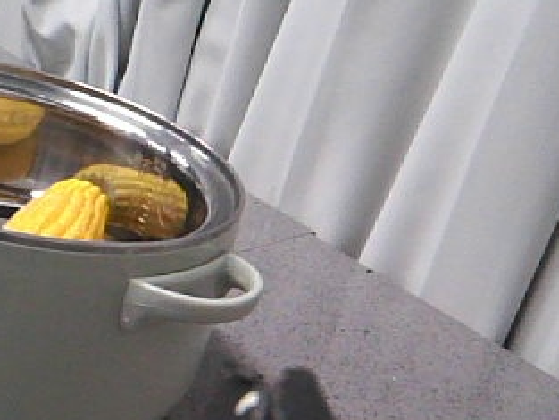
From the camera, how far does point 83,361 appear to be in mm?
384

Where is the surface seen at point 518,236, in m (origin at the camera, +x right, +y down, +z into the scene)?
(0.197, 0.022, 0.724)

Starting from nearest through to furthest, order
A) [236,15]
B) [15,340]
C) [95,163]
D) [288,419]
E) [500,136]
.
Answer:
[288,419] → [15,340] → [95,163] → [500,136] → [236,15]

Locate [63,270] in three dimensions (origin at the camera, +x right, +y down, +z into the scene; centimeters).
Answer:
(-8.9, 2.5, 36.1)

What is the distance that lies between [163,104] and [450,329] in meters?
0.404

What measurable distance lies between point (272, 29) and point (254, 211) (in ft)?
0.599

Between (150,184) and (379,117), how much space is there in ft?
1.025

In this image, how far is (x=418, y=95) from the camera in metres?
0.791

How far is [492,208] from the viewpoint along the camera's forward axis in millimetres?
727

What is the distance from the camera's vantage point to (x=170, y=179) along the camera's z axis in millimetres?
532

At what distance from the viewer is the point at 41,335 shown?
0.368 meters

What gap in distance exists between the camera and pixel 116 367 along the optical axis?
396 mm

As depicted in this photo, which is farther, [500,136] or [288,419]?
[500,136]

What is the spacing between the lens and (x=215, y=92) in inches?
35.78

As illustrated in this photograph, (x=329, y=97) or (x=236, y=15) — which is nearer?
(x=329, y=97)

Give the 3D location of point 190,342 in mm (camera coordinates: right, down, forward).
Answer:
(-44, 66, 436)

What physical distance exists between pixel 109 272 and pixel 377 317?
1.247 ft

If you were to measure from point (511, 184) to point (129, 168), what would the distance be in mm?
328

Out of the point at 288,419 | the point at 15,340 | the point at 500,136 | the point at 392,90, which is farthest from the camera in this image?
the point at 392,90

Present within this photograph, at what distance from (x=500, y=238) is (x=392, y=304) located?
0.106m

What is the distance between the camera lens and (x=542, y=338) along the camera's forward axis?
739mm

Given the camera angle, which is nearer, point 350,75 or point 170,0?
point 350,75

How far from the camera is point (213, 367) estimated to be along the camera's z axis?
0.570m
